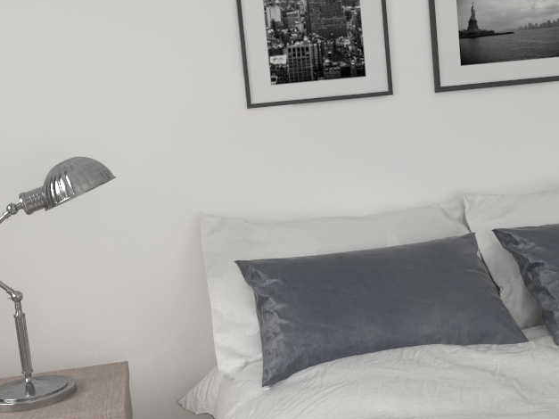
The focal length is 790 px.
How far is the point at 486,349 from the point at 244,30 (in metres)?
1.38

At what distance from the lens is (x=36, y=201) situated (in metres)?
2.27

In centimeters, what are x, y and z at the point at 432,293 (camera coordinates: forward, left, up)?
(238, -46, -25)

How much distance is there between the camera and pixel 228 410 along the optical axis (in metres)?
2.26

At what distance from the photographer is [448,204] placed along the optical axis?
2.93m

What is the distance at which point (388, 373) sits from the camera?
215 cm

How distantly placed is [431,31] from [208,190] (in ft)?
3.32

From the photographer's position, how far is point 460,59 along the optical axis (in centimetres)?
299

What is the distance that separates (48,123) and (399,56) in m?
1.29

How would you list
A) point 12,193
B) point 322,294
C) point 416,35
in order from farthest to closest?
point 416,35, point 12,193, point 322,294

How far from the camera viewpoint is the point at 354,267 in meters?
2.45

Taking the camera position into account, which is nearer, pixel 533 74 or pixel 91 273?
pixel 91 273

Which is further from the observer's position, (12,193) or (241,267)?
(12,193)

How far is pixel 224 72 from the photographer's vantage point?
285cm

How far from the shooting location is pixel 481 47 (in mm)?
3002

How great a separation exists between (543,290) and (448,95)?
0.87 m

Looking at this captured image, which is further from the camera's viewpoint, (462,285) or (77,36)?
(77,36)

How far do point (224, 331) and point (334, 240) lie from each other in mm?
488

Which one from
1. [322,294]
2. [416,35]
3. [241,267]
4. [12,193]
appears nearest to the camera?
[322,294]

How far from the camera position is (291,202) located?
9.60ft

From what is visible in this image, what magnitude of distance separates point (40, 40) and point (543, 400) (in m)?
1.98

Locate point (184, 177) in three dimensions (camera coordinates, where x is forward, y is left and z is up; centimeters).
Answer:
(285, 34, 11)

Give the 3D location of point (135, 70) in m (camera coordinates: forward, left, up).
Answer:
(2.80, 0.51, 0.49)
